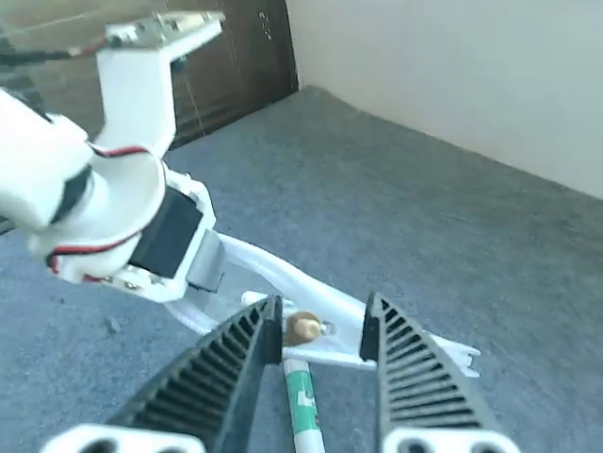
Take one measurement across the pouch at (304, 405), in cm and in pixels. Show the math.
True size ≈ 2.0 cm
Endpoints: (289, 408), (316, 404)
Size in the image = √((316 - 289)² + (408 - 404)²) = 27 px
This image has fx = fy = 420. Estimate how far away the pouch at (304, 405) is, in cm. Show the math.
Distance from the camera = focal length × true size / size in the image = 420 × 2.0 / 27 = 31.1 cm
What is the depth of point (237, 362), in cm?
9.8
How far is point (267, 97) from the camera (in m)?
0.76
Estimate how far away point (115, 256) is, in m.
0.14
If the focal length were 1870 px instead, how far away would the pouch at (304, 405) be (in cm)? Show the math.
Distance from the camera = focal length × true size / size in the image = 1870 × 2.0 / 27 = 138.5 cm
